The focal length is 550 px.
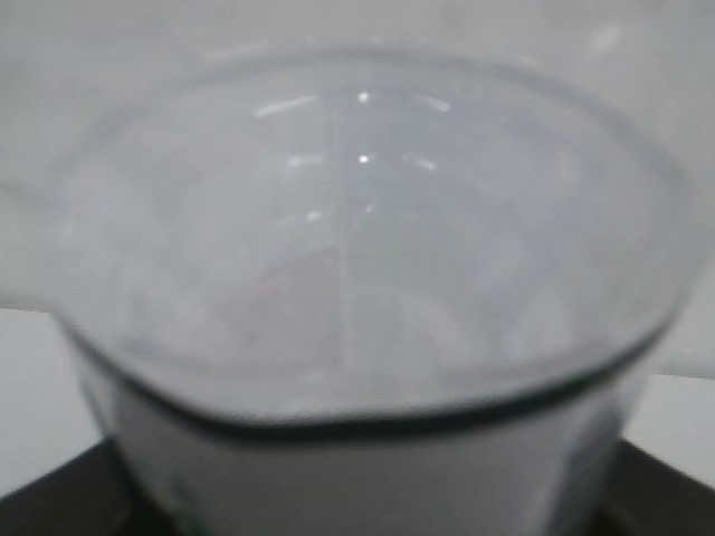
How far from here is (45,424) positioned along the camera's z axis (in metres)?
0.354

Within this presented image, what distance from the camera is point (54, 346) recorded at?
1.400 feet

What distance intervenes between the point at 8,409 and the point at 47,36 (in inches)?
9.46

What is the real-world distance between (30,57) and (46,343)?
0.711 feet

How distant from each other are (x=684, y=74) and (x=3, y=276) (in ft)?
1.789

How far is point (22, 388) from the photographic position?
38.5 centimetres

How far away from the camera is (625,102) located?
37.4cm

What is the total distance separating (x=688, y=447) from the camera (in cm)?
35.6

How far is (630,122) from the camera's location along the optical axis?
0.381 meters

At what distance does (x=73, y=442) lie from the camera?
0.342 m

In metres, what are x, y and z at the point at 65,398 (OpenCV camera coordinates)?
(-0.201, 0.103, 0.377)

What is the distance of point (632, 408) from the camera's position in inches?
15.23

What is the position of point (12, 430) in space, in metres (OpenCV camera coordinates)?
(-0.220, 0.116, 0.350)

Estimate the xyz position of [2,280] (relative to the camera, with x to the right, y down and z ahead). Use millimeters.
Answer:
(-308, 29, 476)

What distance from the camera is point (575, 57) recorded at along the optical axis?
1.191 feet

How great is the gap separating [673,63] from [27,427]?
0.476 meters

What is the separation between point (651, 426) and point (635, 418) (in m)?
0.011

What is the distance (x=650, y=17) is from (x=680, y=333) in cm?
24.6
